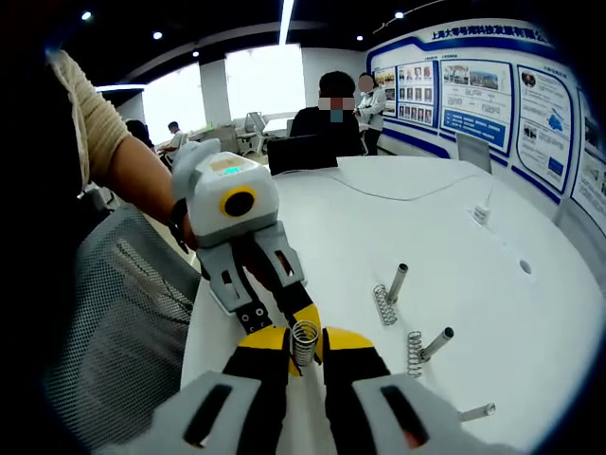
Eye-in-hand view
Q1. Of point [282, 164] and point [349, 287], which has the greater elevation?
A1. point [282, 164]

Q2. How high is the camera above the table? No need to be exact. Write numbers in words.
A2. twenty-one centimetres

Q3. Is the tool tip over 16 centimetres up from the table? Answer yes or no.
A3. no

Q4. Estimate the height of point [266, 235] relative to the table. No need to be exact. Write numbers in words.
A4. ten centimetres

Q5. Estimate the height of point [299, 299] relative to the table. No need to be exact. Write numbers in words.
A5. seven centimetres

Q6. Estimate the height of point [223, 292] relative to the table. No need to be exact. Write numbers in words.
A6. nine centimetres

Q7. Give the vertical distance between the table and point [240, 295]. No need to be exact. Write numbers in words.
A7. nine centimetres

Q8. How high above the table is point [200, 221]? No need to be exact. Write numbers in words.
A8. fourteen centimetres

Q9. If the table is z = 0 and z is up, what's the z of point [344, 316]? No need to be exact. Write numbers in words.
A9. zero centimetres

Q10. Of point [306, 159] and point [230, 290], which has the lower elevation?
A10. point [306, 159]

